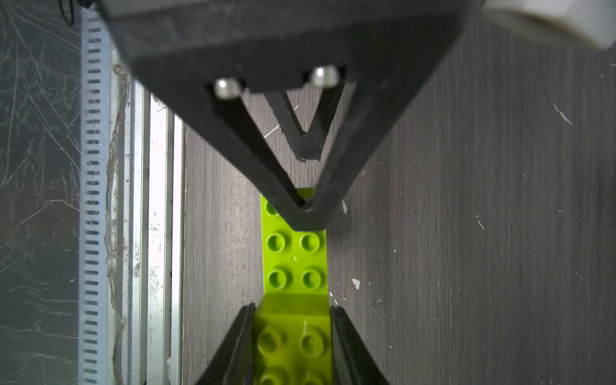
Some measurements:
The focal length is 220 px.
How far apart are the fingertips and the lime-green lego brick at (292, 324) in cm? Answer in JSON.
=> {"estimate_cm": 1.2}
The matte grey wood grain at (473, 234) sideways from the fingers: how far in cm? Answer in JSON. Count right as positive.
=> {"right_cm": 16.8}
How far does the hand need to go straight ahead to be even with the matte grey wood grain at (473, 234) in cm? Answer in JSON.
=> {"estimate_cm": 10.8}
